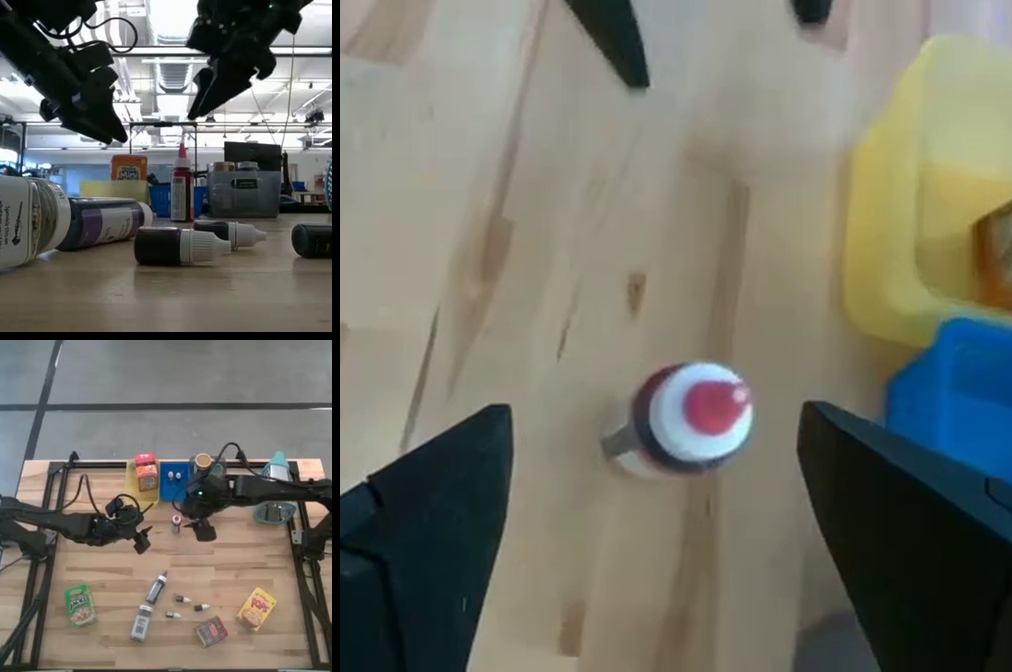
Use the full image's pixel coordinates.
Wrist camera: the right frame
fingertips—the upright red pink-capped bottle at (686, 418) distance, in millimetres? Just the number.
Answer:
60
